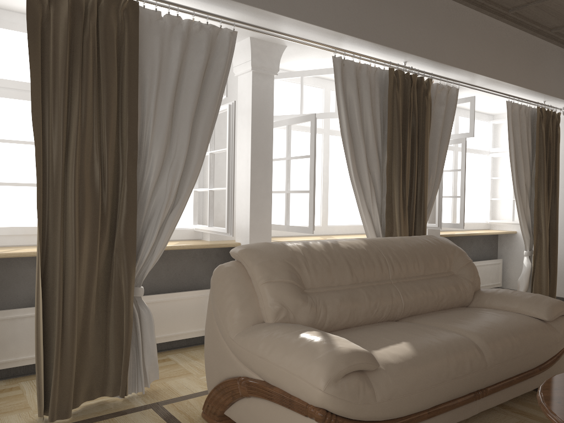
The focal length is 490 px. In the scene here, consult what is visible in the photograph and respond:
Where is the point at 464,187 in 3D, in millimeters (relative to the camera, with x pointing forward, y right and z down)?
(4893, 1823, -240)

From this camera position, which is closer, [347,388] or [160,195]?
[347,388]

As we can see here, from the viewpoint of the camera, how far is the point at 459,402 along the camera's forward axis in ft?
7.52

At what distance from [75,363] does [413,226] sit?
277 cm

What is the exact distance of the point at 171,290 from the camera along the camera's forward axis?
144 inches

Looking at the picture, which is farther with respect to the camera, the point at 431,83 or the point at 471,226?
the point at 471,226

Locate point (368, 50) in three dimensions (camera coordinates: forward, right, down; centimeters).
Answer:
(377, 67, -124)

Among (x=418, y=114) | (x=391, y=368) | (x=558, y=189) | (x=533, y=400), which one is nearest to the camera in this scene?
(x=391, y=368)

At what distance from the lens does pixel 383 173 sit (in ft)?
13.2

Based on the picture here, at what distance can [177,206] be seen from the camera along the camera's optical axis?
9.52 ft

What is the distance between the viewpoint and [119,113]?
2674 mm

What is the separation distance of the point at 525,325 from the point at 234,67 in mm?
2662

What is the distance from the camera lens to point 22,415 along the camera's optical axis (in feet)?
8.22

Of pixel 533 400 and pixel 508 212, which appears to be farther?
pixel 508 212

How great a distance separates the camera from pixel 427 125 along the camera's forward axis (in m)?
4.12

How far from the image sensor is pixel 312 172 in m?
3.71

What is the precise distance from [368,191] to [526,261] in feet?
8.70

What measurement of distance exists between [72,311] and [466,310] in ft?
7.36

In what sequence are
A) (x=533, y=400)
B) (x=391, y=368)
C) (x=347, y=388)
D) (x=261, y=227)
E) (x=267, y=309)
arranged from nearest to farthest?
(x=347, y=388), (x=391, y=368), (x=267, y=309), (x=533, y=400), (x=261, y=227)

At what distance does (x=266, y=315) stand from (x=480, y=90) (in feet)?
11.6

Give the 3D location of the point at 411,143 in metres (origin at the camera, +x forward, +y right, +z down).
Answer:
(4.09, 1.09, -0.57)

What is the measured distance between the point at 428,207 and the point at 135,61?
2797 mm

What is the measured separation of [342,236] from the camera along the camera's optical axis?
4611 mm
